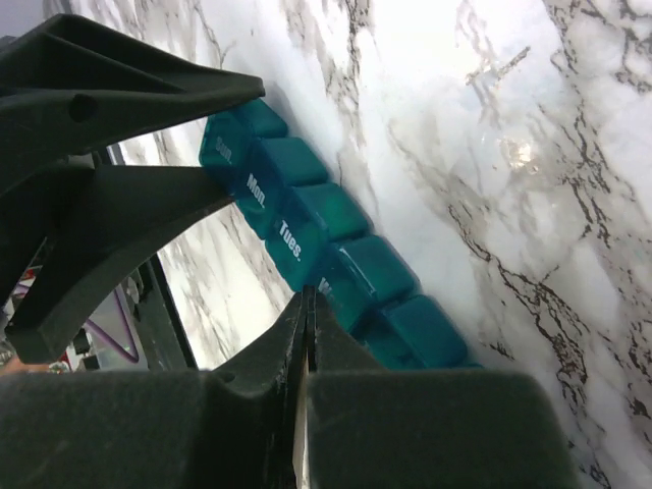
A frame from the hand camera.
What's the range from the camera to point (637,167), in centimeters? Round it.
roughly 9 centimeters

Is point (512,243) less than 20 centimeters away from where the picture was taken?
yes

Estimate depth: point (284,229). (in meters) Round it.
roughly 0.16 meters

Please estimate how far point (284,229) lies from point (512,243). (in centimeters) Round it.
roughly 8 centimeters

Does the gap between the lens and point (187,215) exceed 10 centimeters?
yes

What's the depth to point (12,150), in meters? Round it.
roughly 0.10 meters

